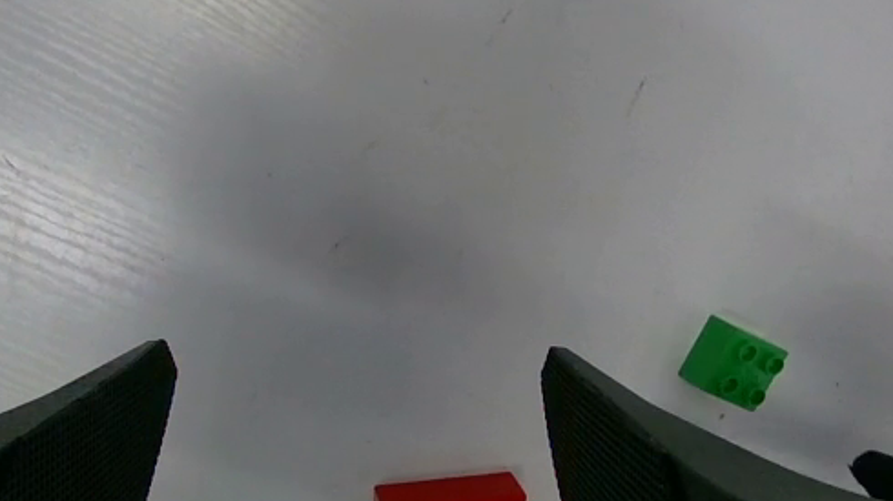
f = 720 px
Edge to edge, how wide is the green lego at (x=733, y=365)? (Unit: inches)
1.4 in
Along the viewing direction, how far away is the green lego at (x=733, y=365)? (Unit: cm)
31.1 cm
